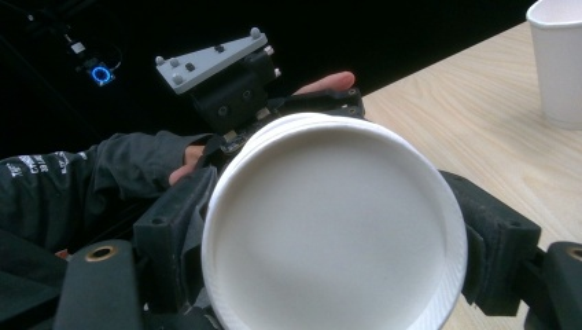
Of point (371, 30) and point (460, 120), the one with the larger depth is point (371, 30).
Depth-wise, of point (124, 171) and point (466, 61), the nearer is point (124, 171).
From the viewpoint of this photo, point (546, 138) is 28 centimetres away.
The distance from the camera to point (92, 106) is 80 centimetres.
The vector from point (124, 171) to point (92, 106) has a length of 58 centimetres.
